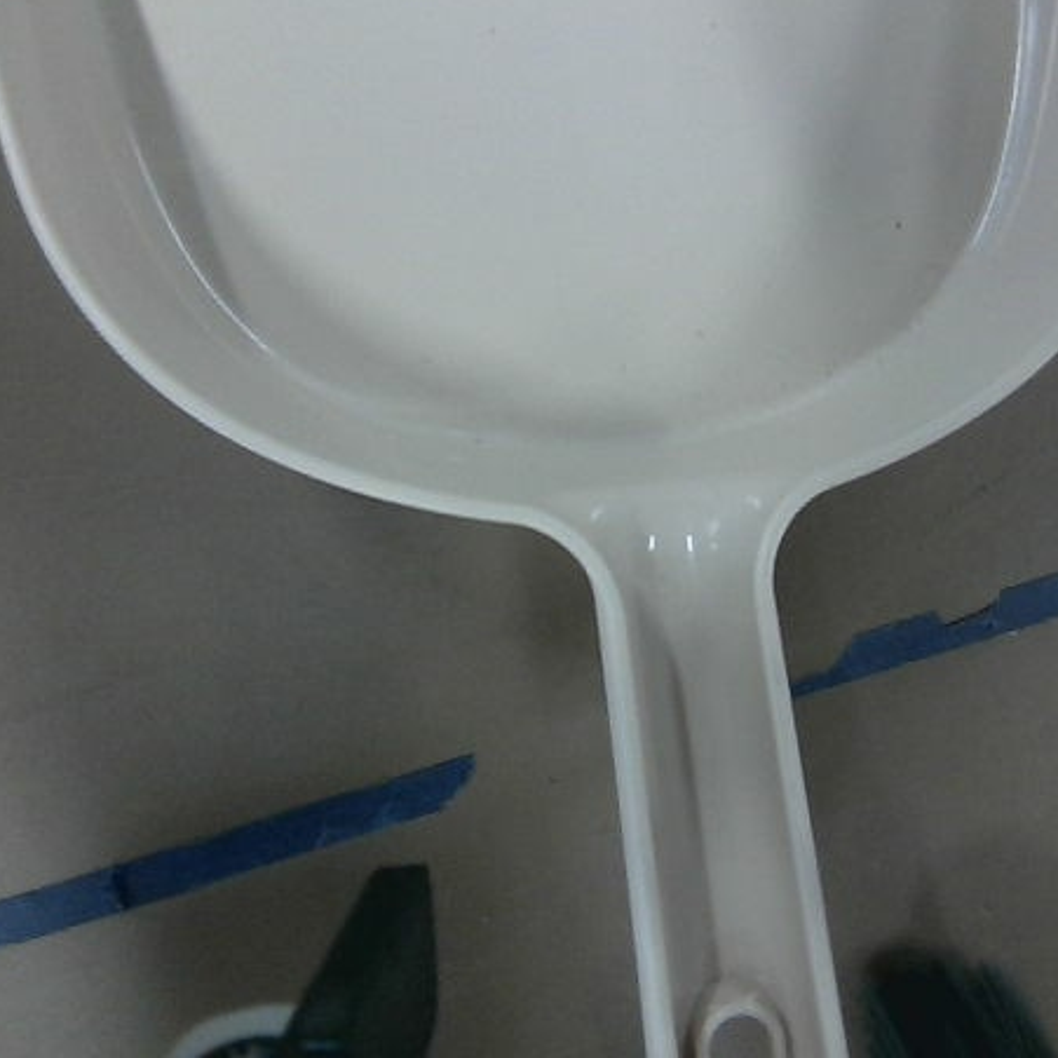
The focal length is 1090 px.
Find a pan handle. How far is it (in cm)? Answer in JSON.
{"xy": [723, 883], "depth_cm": 17.3}
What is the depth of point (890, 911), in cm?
25.1
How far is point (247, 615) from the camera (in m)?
0.234
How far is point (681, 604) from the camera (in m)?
0.180
